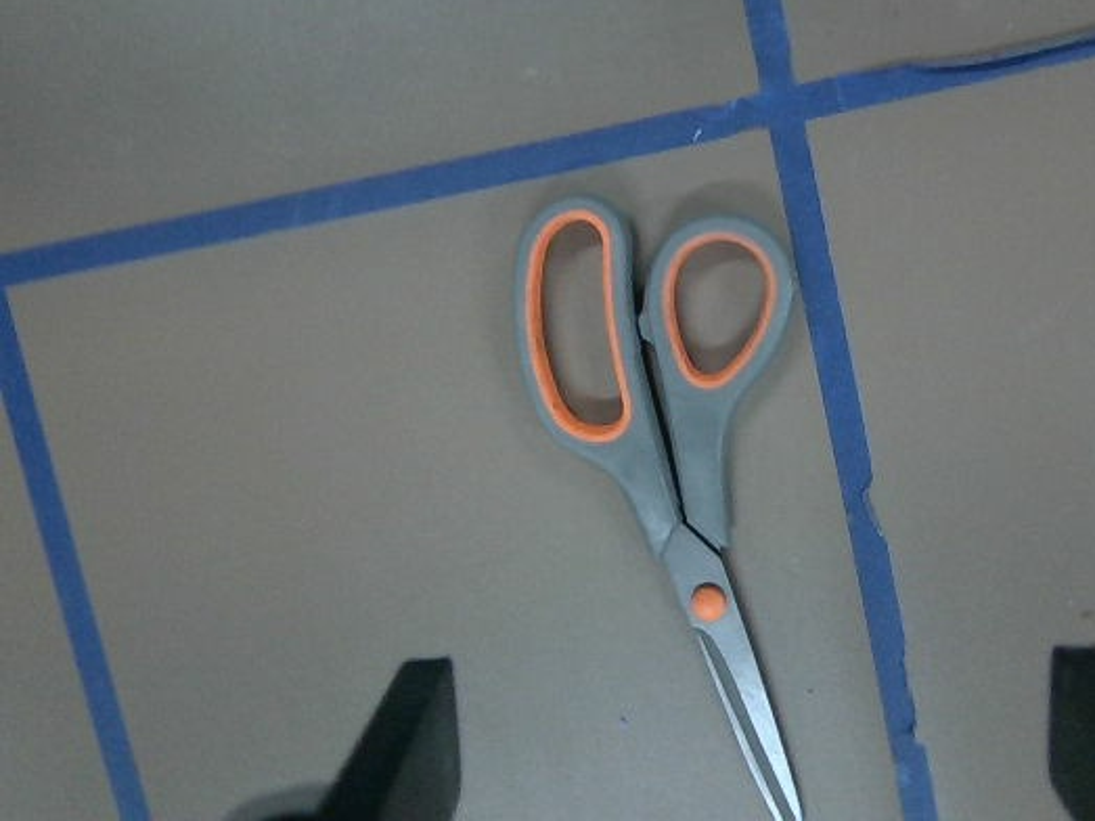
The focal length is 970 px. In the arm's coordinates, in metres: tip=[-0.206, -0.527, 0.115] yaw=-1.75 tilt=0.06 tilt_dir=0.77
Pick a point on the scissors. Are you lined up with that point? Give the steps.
Scissors: at (662, 453)
Going straight down, the gripper lands at: (739, 493)
Offset right in the picture ≈ -0.022 m
Offset up in the picture ≈ 0.013 m
Picture right, in the arm's axes = (cos(yaw), sin(yaw)) = (cos(-1.75), sin(-1.75)) = (-0.178, -0.984)
Picture up, in the arm's axes = (-sin(yaw), cos(yaw)) = (0.984, -0.178)
Move = offset right · picture right + offset up · picture up = -0.022 · (-0.178, -0.984) + 0.013 · (0.984, -0.178) = (0.017, 0.019) m
Target = tip + move = (-0.206, -0.527) + (0.017, 0.019) = (-0.189, -0.508) m
Distance to move = √(0.017² + 0.019²) = 0.025 m
Lined up (within 0.02 m)? 0.025 ≥ 0.02, so no
